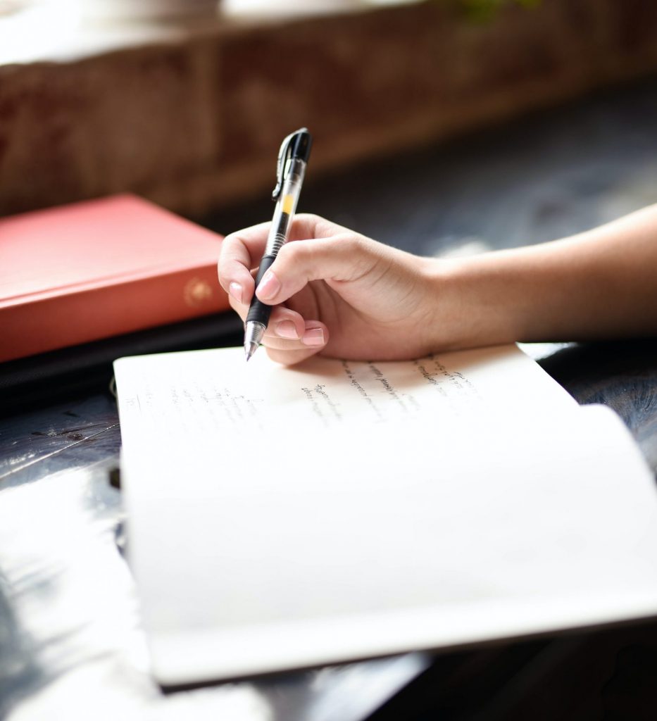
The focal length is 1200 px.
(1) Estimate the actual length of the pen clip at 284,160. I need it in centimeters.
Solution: 4.2cm
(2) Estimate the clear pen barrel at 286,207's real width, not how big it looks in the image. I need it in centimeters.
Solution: 1.1cm
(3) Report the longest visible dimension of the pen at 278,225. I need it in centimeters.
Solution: 13.3cm
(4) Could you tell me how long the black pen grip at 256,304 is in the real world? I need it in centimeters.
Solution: 3.6cm
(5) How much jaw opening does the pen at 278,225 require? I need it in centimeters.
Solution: 1.0cm
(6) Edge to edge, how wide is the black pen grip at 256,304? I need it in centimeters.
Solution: 1.1cm
